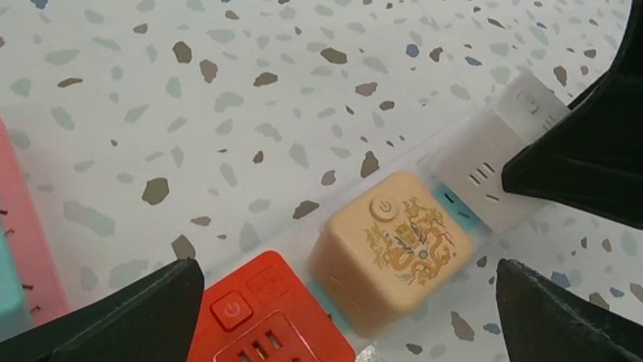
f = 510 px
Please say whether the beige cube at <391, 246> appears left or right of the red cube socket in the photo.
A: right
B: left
A
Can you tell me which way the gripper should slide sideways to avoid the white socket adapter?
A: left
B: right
A
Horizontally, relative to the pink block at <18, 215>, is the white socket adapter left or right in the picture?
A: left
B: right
B
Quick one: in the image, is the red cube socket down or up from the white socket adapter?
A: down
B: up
A
